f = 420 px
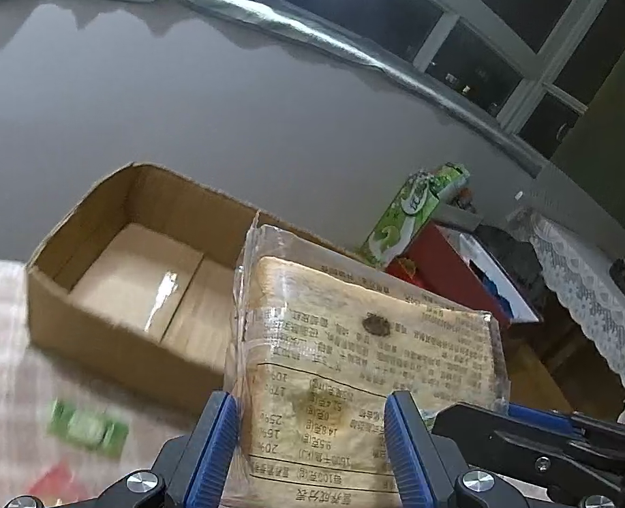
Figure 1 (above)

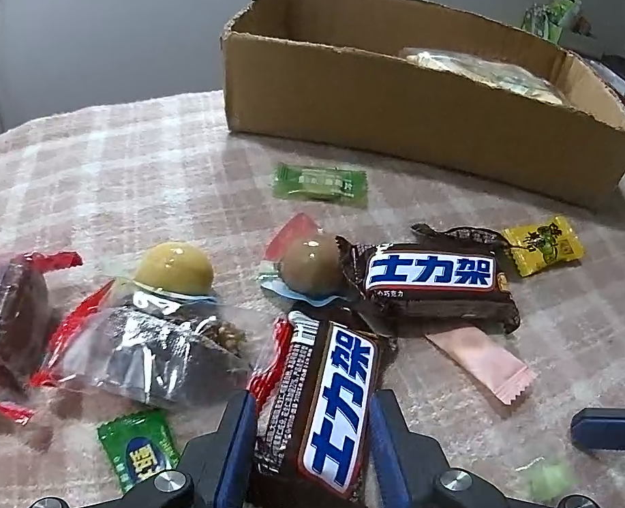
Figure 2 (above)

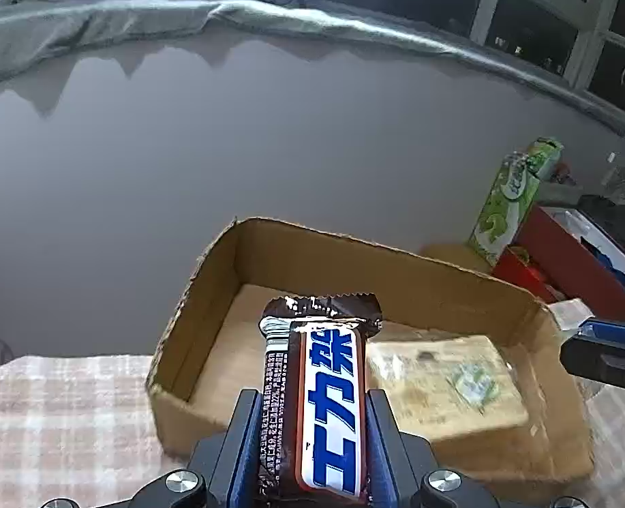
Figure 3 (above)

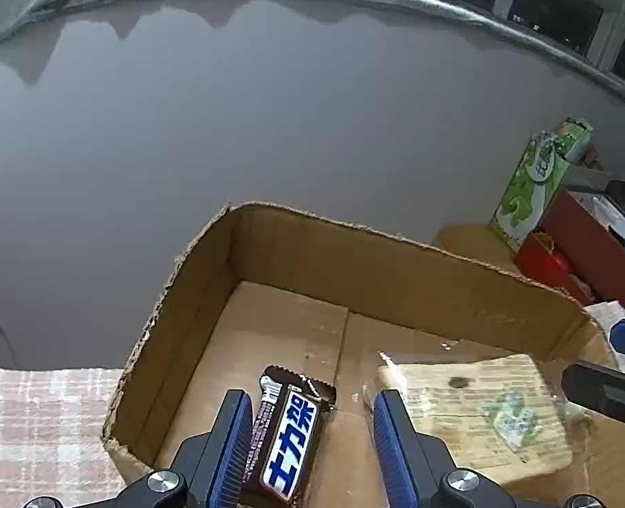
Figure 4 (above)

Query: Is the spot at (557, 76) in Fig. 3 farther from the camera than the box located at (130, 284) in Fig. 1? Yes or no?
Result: Yes.
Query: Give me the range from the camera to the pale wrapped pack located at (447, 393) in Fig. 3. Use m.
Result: 0.240 m.
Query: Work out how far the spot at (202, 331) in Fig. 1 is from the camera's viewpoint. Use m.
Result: 0.304 m.
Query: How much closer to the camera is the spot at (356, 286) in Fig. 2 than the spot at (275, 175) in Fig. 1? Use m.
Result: 0.662 m.
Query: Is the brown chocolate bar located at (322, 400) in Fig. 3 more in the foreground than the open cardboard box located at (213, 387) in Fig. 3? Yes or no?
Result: Yes.
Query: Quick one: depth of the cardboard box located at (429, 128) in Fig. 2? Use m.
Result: 0.216 m.
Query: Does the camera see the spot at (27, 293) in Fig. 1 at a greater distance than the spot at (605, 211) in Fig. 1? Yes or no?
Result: No.
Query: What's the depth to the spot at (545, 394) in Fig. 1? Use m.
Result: 0.981 m.
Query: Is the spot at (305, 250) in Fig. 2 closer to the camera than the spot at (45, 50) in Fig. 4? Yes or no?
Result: Yes.
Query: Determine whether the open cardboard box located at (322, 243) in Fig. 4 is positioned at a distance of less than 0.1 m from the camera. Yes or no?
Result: No.
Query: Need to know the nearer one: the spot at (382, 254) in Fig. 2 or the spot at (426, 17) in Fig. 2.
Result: The spot at (382, 254) in Fig. 2.
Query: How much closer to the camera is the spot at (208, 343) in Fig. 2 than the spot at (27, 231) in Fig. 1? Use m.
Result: 0.521 m.
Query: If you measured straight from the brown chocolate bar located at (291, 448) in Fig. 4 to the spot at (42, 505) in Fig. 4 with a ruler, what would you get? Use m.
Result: 0.129 m.
